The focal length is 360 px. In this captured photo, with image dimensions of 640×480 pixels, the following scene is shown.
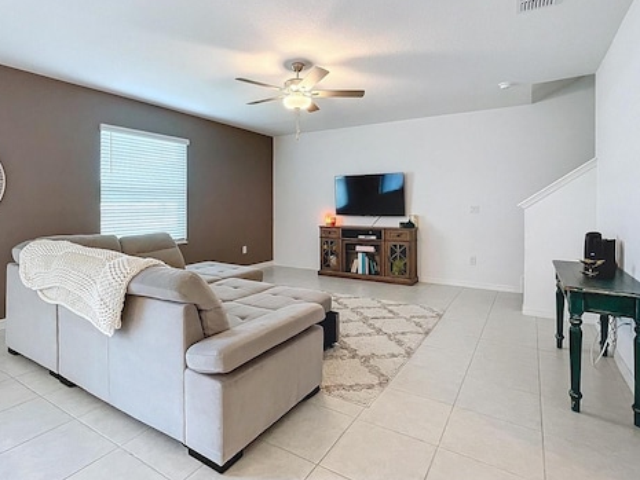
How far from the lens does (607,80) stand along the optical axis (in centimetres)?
302

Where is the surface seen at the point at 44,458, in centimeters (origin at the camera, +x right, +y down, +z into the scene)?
(-127, 100, 170)

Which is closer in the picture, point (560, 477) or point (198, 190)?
point (560, 477)

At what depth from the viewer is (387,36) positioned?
2.64 m

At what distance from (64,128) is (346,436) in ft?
12.7

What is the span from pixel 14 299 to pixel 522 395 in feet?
11.6

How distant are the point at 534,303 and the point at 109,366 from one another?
12.6 ft

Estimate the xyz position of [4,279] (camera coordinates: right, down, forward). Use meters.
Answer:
(-2.98, 0.37, 3.29)

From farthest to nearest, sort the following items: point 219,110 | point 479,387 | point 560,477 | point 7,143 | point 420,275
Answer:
point 420,275 > point 219,110 > point 7,143 > point 479,387 > point 560,477

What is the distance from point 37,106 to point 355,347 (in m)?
3.78

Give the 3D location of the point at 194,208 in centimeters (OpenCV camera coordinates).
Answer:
(-183, -48, 513)

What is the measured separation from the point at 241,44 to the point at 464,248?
401cm

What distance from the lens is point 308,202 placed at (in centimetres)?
638

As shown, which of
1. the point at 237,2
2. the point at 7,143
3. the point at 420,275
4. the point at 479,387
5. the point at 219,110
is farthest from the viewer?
the point at 420,275

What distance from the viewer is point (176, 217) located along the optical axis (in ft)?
16.1

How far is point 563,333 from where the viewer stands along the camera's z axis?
3.28m

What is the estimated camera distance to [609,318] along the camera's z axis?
3.01 metres

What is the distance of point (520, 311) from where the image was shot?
160 inches

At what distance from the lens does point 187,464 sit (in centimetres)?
171

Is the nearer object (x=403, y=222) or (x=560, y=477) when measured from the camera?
(x=560, y=477)

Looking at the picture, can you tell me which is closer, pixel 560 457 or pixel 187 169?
pixel 560 457

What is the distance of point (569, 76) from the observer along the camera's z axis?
11.7ft

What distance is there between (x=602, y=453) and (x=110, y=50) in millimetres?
4052
